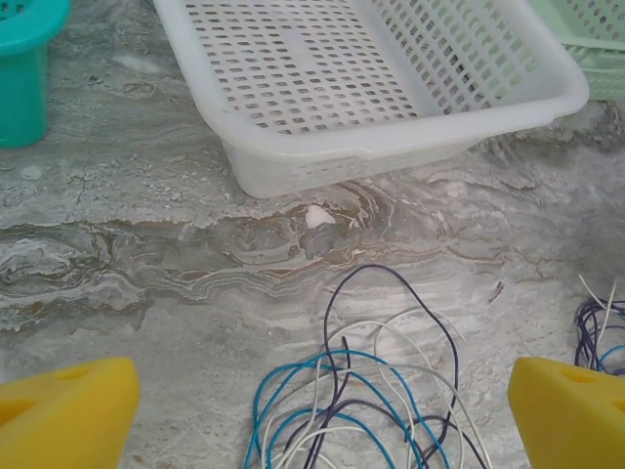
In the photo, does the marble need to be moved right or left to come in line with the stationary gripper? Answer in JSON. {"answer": "right"}
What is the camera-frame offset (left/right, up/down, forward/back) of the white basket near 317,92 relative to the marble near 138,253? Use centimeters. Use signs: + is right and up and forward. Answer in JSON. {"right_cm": 10.6, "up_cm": 13.0, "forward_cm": 9.4}
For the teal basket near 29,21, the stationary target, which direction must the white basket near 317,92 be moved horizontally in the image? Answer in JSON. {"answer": "left"}
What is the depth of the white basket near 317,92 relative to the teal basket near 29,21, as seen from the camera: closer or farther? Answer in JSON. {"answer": "farther"}
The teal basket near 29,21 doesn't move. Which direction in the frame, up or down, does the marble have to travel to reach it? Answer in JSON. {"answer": "up"}
